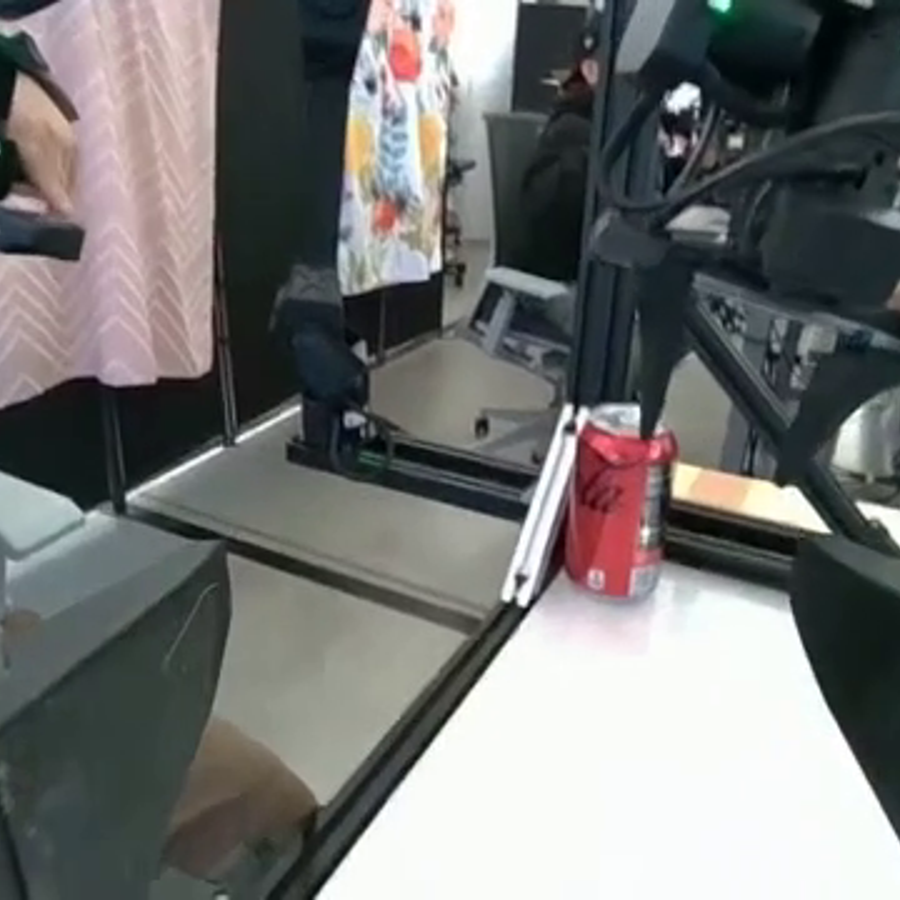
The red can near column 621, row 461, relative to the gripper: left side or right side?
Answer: Right
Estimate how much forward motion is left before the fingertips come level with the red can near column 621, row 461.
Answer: 0.376 metres
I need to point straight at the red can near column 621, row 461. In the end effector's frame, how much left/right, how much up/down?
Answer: Right 0.103 metres, down 0.129 metres
